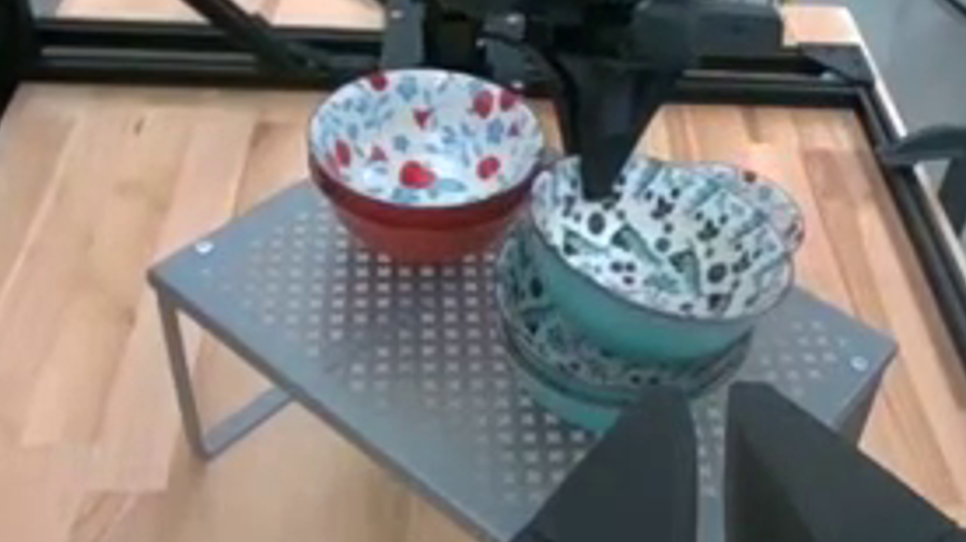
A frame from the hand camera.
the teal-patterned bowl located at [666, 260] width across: 0.116 metres
